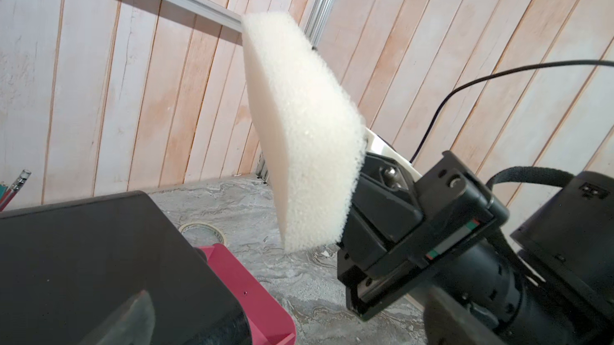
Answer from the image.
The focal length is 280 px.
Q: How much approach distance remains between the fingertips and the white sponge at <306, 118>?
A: 0.9 in.
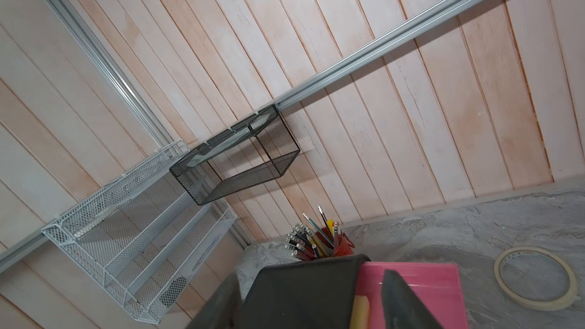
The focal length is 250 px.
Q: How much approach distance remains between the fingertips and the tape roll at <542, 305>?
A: 5.9 in.
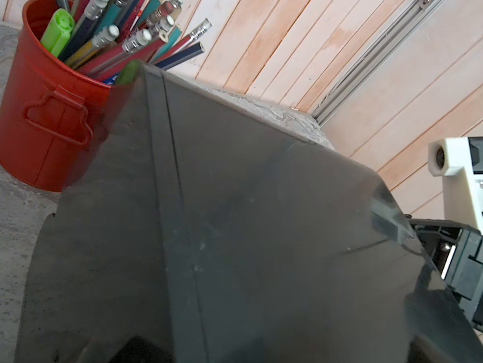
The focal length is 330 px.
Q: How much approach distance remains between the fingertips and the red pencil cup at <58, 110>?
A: 6.1 in.
